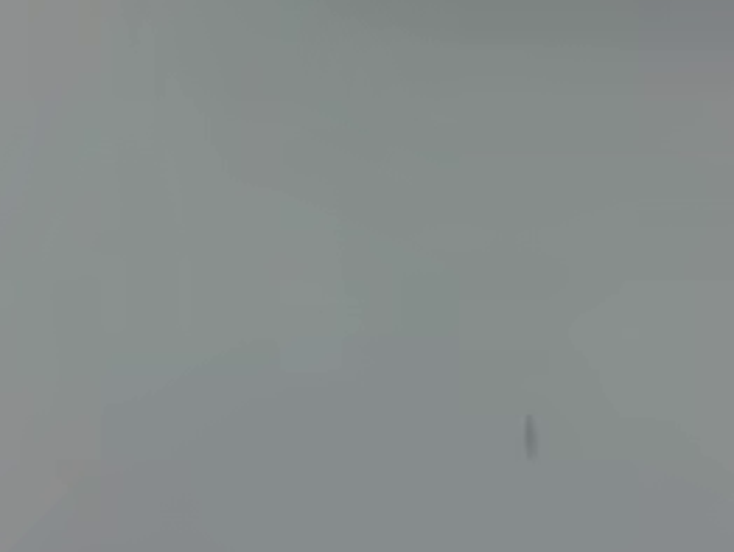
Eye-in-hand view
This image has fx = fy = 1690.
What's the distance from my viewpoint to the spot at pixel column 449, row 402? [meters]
0.436 m or so.
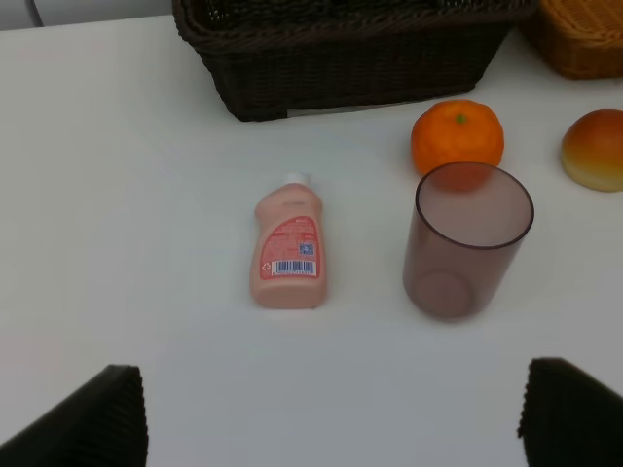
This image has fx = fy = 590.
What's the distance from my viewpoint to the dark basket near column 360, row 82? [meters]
0.514 m or so.
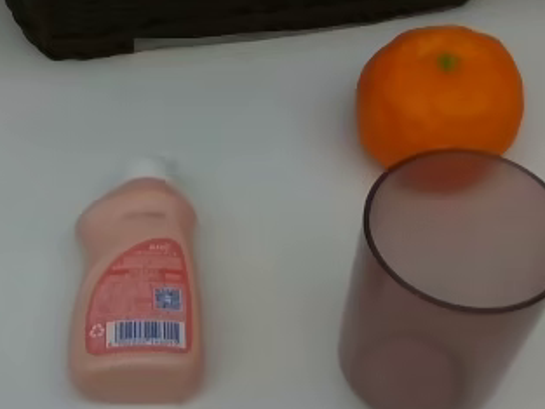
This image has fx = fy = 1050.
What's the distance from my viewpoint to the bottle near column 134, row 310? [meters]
0.414 m or so.
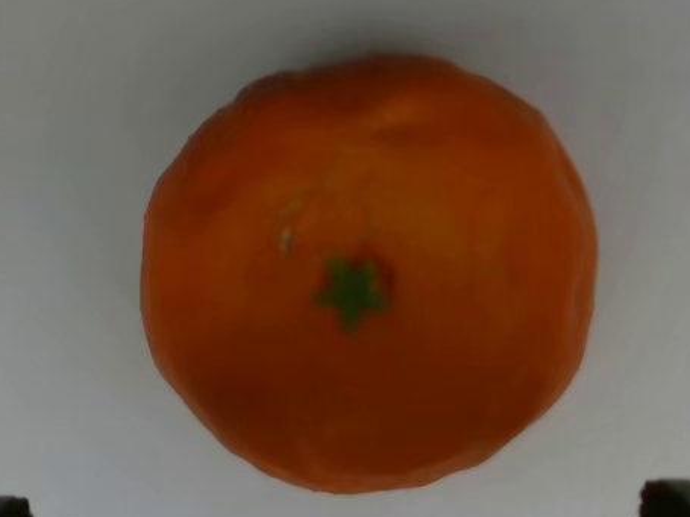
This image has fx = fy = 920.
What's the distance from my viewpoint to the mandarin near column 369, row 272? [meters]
0.131 m or so.
